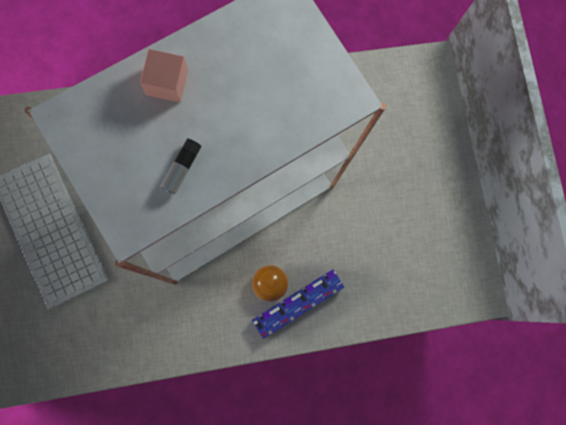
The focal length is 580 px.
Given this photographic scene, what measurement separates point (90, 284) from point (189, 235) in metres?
0.348

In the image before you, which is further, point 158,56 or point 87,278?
point 87,278

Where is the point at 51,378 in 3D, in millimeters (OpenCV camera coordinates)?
(-467, 335, 1196)

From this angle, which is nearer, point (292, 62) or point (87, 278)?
point (292, 62)

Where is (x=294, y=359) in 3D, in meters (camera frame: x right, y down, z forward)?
(0.037, 0.486, 1.917)

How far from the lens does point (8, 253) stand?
1.233 m

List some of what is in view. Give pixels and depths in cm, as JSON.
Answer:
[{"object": "battery", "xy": [180, 166], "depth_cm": 72.5}, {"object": "keyboard", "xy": [49, 231], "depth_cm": 123.0}, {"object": "block", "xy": [164, 75], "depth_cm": 71.8}, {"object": "box", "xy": [297, 304], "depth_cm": 120.5}]

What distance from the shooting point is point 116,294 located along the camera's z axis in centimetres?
123.0

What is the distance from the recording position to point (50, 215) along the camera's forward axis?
1233mm

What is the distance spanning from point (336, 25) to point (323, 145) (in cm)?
123.8

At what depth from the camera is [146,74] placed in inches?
28.22

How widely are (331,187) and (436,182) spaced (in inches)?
9.61

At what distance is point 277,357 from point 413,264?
35.8cm

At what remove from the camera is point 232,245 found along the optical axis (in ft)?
4.087

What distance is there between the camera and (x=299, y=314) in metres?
1.202

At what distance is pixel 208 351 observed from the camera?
1.219m

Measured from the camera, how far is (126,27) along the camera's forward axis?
2.077 meters

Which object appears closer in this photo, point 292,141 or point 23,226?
point 292,141
